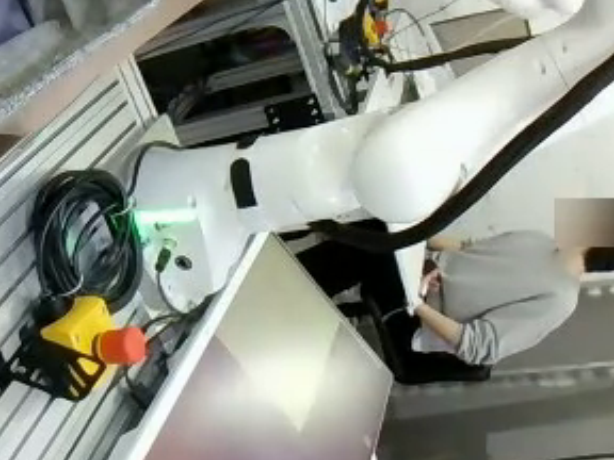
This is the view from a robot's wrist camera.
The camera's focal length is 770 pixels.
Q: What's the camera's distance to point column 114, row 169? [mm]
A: 916
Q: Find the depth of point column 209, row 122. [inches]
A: 87.4
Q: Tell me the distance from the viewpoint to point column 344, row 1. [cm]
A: 201.0
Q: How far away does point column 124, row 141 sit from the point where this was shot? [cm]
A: 95.4
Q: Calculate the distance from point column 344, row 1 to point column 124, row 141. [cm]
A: 121.4
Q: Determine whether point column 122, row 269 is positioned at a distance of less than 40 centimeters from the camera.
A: no
